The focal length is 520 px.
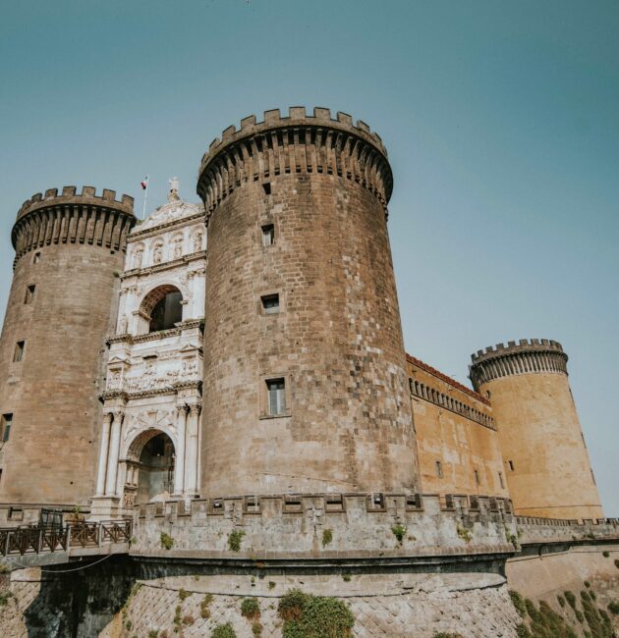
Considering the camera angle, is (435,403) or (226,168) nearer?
(226,168)

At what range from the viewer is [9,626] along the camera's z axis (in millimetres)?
19047

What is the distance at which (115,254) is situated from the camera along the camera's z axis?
95.7ft

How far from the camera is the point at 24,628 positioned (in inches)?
752

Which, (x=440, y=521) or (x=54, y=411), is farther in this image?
(x=54, y=411)

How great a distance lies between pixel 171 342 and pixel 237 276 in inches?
225

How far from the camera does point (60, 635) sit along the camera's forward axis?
60.4 feet

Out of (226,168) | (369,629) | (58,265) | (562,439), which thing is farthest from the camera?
(562,439)

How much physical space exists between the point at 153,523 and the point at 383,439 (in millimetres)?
7878

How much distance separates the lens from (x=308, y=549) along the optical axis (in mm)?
12711

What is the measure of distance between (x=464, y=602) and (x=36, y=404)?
2087cm

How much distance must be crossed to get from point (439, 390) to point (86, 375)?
2123cm

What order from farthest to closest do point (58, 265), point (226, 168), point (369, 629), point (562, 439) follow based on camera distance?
1. point (562, 439)
2. point (58, 265)
3. point (226, 168)
4. point (369, 629)

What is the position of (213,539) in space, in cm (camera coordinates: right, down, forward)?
(-250, 575, 1365)

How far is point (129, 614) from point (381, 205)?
739 inches

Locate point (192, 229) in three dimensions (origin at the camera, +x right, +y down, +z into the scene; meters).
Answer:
(-6.07, -4.65, 27.05)

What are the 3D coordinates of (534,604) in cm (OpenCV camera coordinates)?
(877, 1115, 2044)

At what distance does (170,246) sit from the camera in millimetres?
27484

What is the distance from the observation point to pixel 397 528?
12875 mm

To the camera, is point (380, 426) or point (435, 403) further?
point (435, 403)

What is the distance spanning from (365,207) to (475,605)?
15496 millimetres

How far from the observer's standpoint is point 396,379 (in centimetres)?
1991

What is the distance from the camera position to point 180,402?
22.7m
